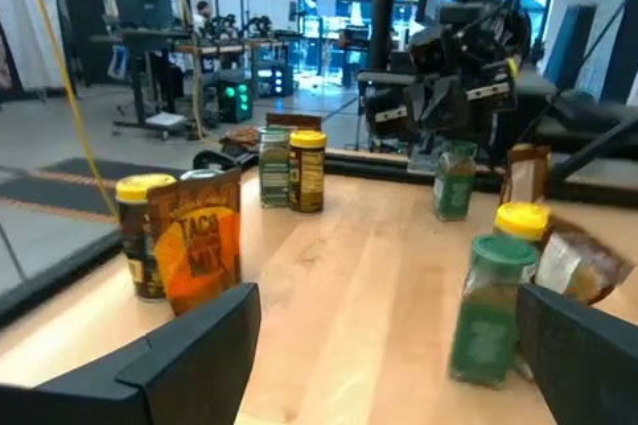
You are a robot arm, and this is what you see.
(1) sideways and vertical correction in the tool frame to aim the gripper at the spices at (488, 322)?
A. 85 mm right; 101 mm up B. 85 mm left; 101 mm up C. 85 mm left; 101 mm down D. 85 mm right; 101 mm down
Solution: D
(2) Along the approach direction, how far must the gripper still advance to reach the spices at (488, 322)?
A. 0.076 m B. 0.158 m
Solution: B
